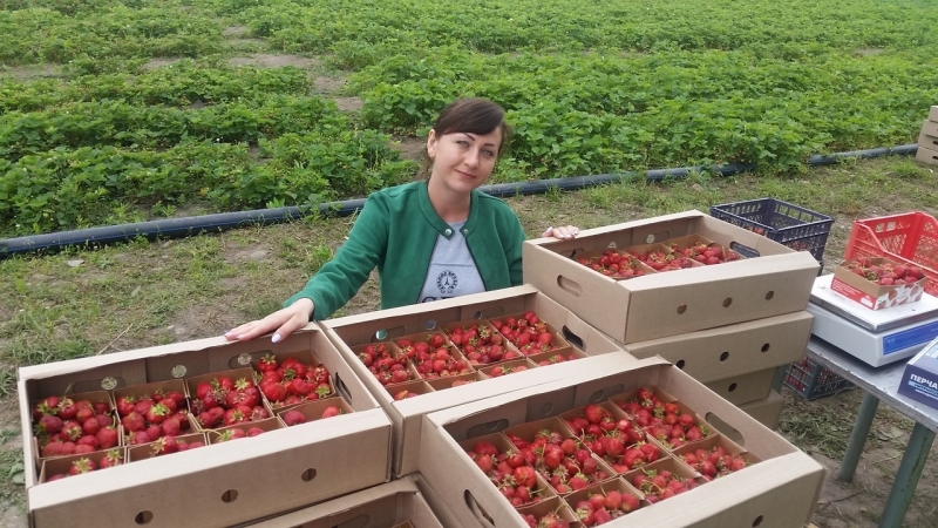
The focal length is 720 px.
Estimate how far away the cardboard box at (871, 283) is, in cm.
286.7
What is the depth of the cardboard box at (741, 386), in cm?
282.6
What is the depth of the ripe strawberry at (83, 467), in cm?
177.6
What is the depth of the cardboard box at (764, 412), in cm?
294.9
